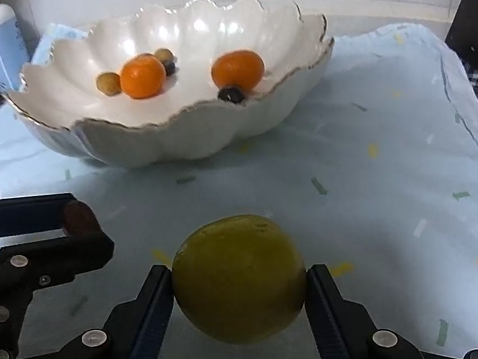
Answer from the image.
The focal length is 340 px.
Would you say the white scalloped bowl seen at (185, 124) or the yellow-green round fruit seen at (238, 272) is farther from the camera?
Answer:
white scalloped bowl
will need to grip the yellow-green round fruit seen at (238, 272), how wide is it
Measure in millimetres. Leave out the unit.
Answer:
44
